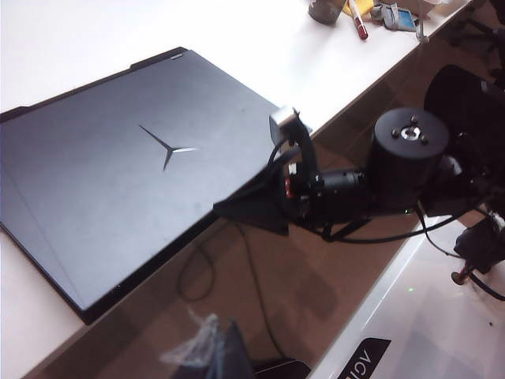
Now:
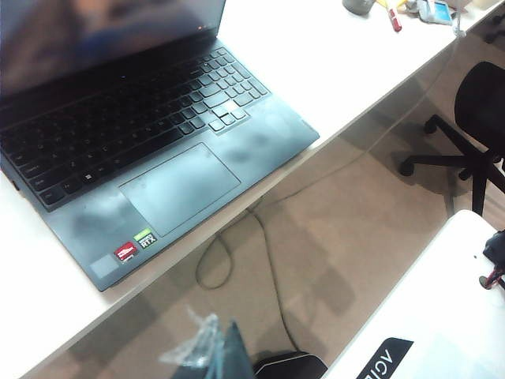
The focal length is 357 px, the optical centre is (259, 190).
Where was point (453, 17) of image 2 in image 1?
[416, 24]
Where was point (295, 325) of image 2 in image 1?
[280, 332]
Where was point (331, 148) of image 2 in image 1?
hidden
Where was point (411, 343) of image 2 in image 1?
[388, 341]
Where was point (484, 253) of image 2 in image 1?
[454, 249]
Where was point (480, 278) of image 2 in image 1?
[453, 274]
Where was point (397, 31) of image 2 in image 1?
[363, 38]
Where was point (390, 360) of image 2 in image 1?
[368, 360]
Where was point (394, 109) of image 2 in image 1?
[366, 113]
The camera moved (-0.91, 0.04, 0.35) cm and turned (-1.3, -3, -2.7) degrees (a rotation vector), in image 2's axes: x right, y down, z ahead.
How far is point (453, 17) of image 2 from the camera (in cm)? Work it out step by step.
Match in image 1: (416, 24)
Lens distortion: small
Without the rotation = (416, 24) rotated by (1.3, 3, 2.7) degrees = (449, 18)
Disparity in x = 449 - 453 = -4 px, too small to triangulate
Depth ≈ 91.5 cm
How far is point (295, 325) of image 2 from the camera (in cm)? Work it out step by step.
Match in image 1: (280, 332)
Lens distortion: small
Without the rotation = (280, 332) rotated by (1.3, 3, 2.7) degrees = (292, 325)
Disparity in x = 292 - 295 = -3 px, too small to triangulate
Depth ≈ 116.0 cm
